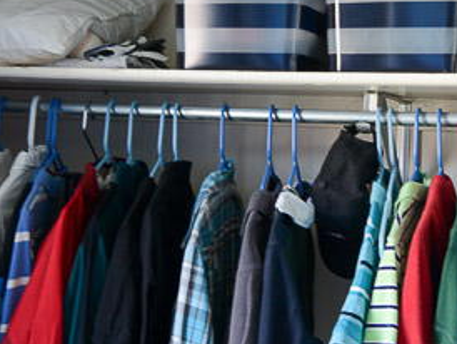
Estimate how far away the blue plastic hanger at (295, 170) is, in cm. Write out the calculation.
Opposite edges: (294, 105), (299, 196)
Real size ≈ 17.2 cm
Apparent size = √((299 - 294)² + (196 - 105)²) = 91 px
Focal length ≈ 880 px
Depth = focal length × real size / apparent size = 880 × 17.2 / 91 = 166.3 cm
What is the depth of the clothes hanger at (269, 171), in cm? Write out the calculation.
Opposite edges: (276, 108), (268, 191)
Real size ≈ 15.5 cm
Apparent size = √((276 - 268)² + (191 - 108)²) = 83 px
Depth = focal length × real size / apparent size = 880 × 15.5 / 83 = 164.3 cm
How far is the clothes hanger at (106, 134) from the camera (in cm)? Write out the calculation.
Opposite edges: (112, 100), (104, 166)
Real size ≈ 13.5 cm
Apparent size = √((112 - 104)² + (166 - 100)²) = 66 px
Depth = focal length × real size / apparent size = 880 × 13.5 / 66 = 180.0 cm
